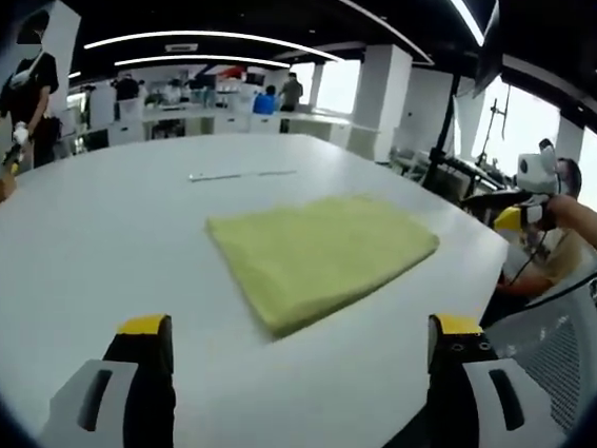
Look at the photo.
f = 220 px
- Estimate the extra distance from the camera to the thin strip seen at (239, 174) compared with the yellow-green cloth seen at (322, 256). Give it in mm. A rough figure will do. Spell it out.
- Two hundred thirty-seven millimetres
- From where this photo was taken, how far away is the point at (436, 345) in mm? A rough figure will do. Spell it out.
- Seventy-four millimetres
- Quick check: how far is the yellow-green cloth seen at (322, 256) from the thin strip seen at (239, 174) in mm? A rough figure will do. Spell it out.
- Three hundred forty-five millimetres
